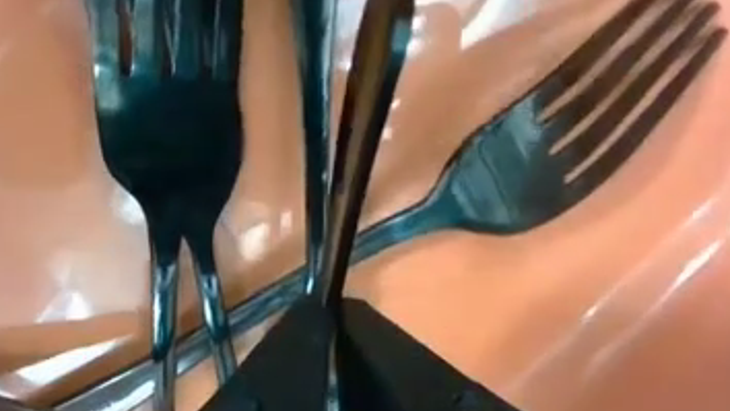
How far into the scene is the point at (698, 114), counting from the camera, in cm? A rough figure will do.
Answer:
I'd say 15cm.
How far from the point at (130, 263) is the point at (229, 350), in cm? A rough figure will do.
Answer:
The distance is about 3cm.
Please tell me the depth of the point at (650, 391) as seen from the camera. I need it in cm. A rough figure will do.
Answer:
Close to 17cm.
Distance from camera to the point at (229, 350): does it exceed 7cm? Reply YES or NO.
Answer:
YES.
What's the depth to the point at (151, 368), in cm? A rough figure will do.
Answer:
Roughly 14cm.
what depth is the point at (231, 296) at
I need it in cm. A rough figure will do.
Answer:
14cm.
